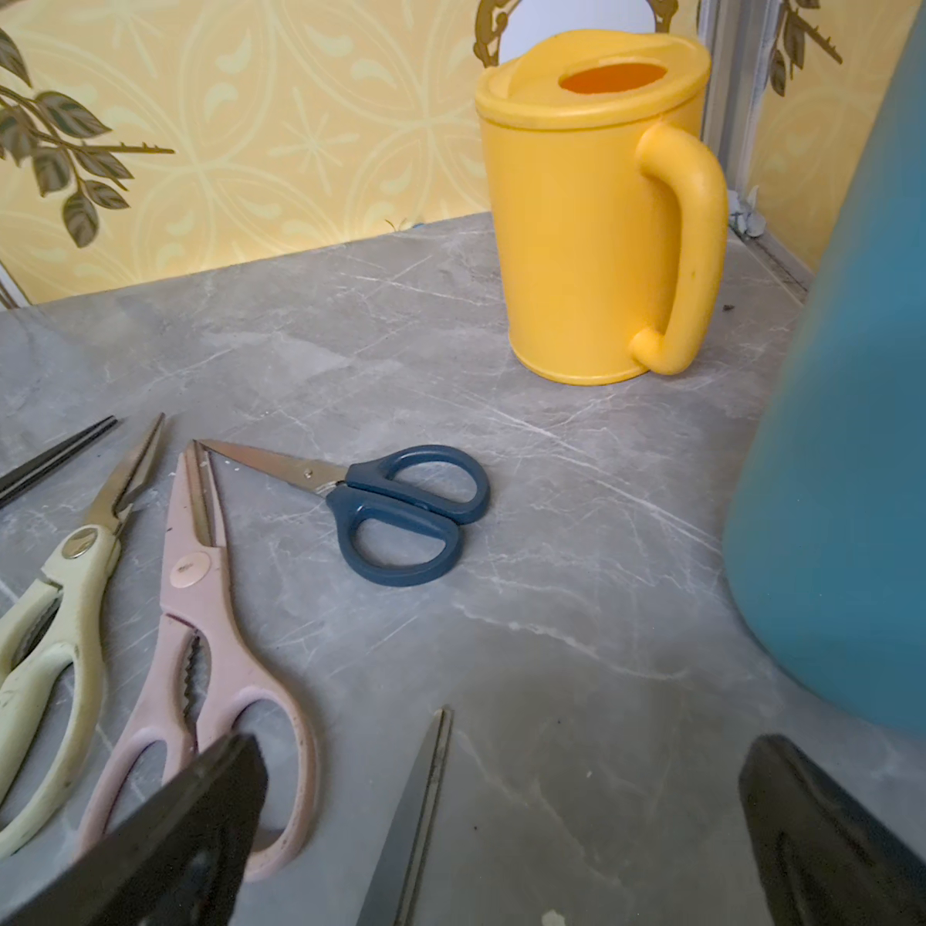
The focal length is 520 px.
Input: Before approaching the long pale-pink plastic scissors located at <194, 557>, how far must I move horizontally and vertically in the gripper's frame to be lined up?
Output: 13.1 centimetres left; 4.9 centimetres down
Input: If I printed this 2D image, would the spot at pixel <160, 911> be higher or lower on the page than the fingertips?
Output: lower
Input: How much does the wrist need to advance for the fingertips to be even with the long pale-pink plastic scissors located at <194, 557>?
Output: 12.5 centimetres
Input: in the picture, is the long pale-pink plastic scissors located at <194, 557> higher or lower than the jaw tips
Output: higher
